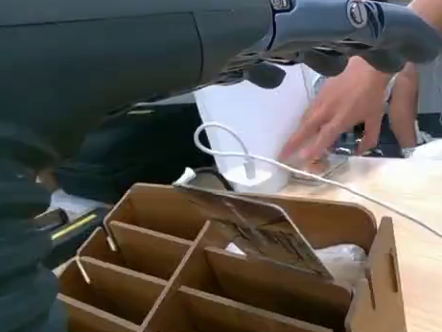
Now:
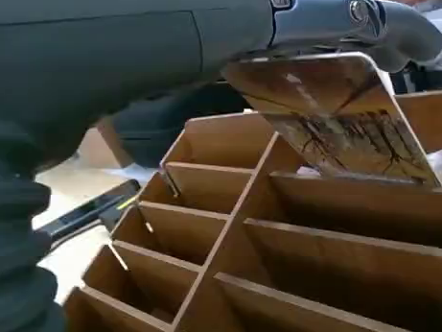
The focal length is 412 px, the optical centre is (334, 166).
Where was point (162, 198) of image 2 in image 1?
[102, 253]
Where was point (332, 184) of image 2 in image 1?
[254, 265]
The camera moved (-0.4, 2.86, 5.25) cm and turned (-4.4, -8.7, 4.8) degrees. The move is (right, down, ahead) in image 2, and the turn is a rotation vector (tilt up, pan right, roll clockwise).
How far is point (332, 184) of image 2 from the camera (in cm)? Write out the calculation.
Same point in image 1: (254, 265)
Lens distortion: small
Corrected for the turn = (254, 265) rotated by (4.4, 8.7, -4.8) degrees = (325, 234)
Parallax in y = 234 - 184 = 50 px
Pixels from centre = 234 - 166 = 68 px
Depth = (focal length * move down - pixels from centre * move ahead) / parallax = (412 * 2.86 - 68 * 5.25) / 50 = (1178.32 - 357) / 50 = 821.32 / 50 = 16.4 cm
